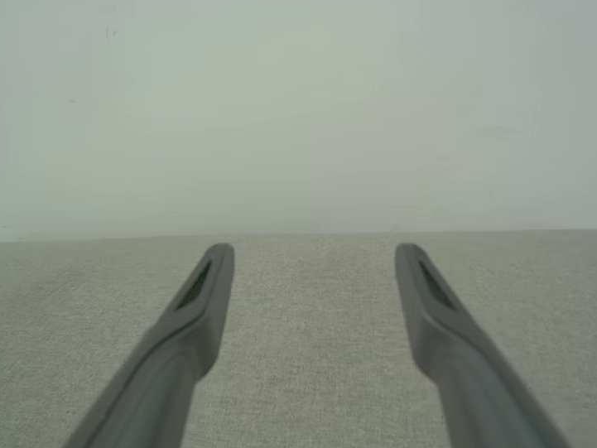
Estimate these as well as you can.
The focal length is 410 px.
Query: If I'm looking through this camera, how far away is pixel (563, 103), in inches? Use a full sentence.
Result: The range from the camera to pixel (563, 103) is 21.2 in.
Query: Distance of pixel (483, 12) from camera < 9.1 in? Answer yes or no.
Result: No
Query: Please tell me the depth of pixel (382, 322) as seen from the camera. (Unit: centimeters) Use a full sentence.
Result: Pixel (382, 322) appears at a camera distance of 33.4 cm.
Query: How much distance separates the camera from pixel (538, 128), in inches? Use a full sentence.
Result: From the viewpoint of this photo, pixel (538, 128) is 22.1 in away.
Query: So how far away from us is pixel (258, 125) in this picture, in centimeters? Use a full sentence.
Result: Measured from the camera, pixel (258, 125) is 62.9 cm away.
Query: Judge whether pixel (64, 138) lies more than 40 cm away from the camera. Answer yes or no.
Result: Yes
